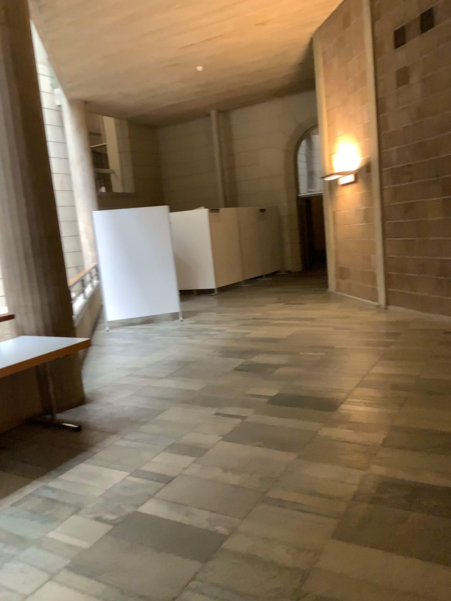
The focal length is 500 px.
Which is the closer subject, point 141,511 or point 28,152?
point 141,511

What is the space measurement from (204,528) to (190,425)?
1.36 metres

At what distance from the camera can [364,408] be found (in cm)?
384

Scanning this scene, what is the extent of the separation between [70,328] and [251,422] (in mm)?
1892

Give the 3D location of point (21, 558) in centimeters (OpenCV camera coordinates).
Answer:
(-99, 126, 241)

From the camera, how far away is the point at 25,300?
4.29 metres

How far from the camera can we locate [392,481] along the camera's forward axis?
110 inches

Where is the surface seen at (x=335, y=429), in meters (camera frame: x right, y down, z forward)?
(0.78, 0.93, 3.54)

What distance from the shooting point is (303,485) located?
2840 mm

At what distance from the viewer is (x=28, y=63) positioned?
416 cm

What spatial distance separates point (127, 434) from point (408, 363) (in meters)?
2.65

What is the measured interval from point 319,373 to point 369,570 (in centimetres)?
271

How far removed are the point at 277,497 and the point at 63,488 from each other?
1.32 m

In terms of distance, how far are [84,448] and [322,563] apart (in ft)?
6.64

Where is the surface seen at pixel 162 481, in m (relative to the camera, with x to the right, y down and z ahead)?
(-0.39, 1.11, 3.03)

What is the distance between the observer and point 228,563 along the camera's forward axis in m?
2.24

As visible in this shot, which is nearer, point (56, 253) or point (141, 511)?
point (141, 511)

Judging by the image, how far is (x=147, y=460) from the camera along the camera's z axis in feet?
10.9

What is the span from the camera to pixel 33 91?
4219mm

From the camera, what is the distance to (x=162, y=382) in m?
4.88
